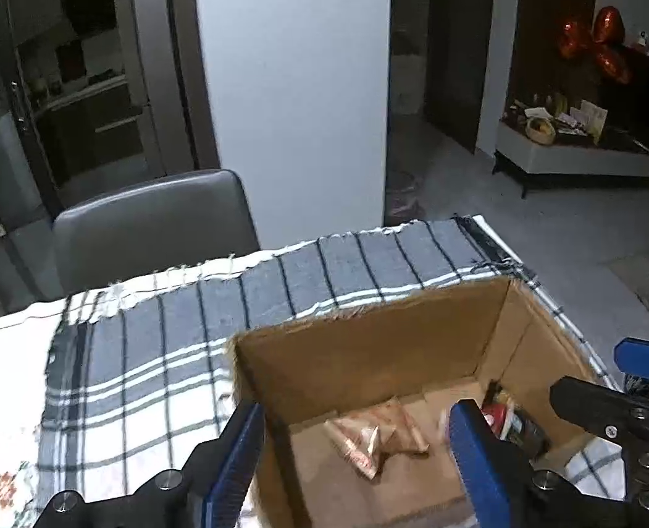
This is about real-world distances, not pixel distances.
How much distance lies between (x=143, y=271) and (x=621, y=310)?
1.860 metres

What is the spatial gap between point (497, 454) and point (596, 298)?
1831mm

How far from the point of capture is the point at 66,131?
2.577m

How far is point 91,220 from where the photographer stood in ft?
1.853

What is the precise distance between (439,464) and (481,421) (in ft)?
0.869

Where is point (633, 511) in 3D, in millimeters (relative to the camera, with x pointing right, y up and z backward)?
(66, -51, -48)

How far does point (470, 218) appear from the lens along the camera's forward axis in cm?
62.4

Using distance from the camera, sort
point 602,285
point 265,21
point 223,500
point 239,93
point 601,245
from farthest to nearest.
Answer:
point 601,245 > point 602,285 > point 239,93 > point 265,21 > point 223,500

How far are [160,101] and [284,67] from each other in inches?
19.04

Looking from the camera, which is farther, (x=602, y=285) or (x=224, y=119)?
(x=602, y=285)

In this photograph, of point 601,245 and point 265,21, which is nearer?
point 265,21

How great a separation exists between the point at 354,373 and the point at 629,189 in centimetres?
324.4

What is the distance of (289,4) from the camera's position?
0.967 m

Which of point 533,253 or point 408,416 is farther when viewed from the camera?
point 533,253

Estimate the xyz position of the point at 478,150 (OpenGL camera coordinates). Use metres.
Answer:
(1.109, 0.864, -2.560)

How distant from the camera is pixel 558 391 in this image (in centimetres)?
12.7

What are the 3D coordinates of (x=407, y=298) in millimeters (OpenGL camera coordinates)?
(62, -26, -277)

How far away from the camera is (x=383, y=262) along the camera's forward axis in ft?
1.803

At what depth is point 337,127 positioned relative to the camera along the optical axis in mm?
1278

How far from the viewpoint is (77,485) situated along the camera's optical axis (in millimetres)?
299

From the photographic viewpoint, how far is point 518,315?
28.7 cm

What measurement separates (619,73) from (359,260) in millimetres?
2398

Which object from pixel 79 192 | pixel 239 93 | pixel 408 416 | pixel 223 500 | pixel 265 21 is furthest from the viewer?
pixel 79 192
